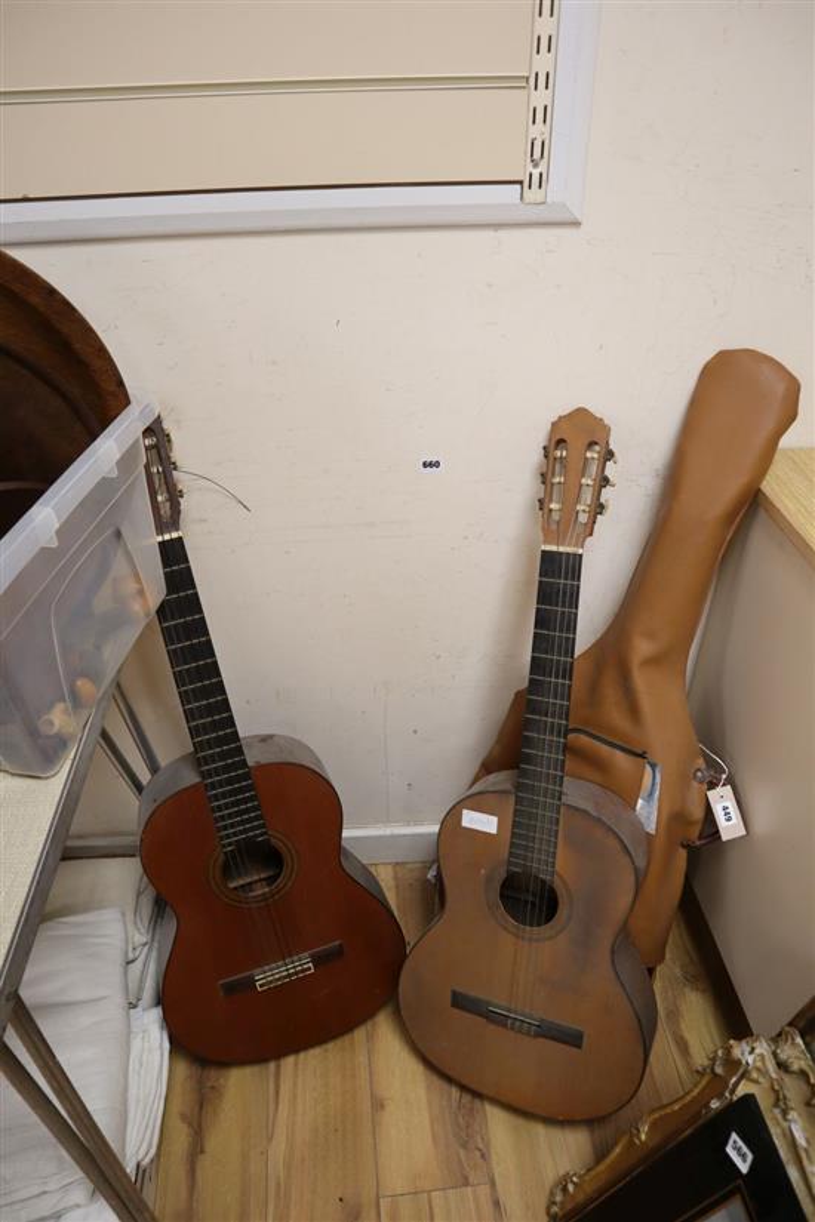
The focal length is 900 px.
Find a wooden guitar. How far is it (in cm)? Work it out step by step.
Location: (541, 876)
Endpoints: (523, 1107), (571, 413)
Span in the image = √((571 − 523)² + (1107 − 413)²) = 696 px
Physical span ≈ 95.8 cm
Distance from the camera = focal length × physical span ÷ span in the image = 900 × 95.8 ÷ 696 = 123.9 cm
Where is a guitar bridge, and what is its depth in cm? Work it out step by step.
Location: (517, 1019)
Endpoints: (451, 997), (581, 1040)
Span in the image = √((581 − 451)² + (1040 − 997)²) = 137 px
Physical span ≈ 19.4 cm
Distance from the camera = focal length × physical span ÷ span in the image = 900 × 19.4 ÷ 137 = 127.4 cm
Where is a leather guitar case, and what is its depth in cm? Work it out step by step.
Location: (667, 625)
Endpoints: (640, 954), (743, 350)
Span in the image = √((743 − 640)² + (954 − 350)²) = 613 px
Physical span ≈ 83.8 cm
Distance from the camera = focal length × physical span ÷ span in the image = 900 × 83.8 ÷ 613 = 123.0 cm
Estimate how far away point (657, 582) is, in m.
1.212
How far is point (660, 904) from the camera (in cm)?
134.1
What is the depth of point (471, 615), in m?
1.359
